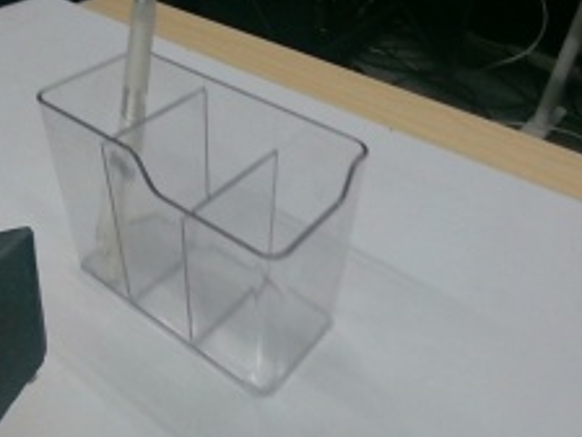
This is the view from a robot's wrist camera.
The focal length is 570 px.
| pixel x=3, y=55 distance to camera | 0.453 meters. |
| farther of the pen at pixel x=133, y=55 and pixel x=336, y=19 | Pixel x=336, y=19. |
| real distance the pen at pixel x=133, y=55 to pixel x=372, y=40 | 1.838 meters. |
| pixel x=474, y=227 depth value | 0.340 meters. |
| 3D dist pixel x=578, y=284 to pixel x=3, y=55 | 0.451 meters. |
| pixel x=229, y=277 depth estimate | 0.204 meters. |
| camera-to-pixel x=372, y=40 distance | 1.971 meters. |
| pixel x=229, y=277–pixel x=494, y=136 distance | 0.310 meters. |
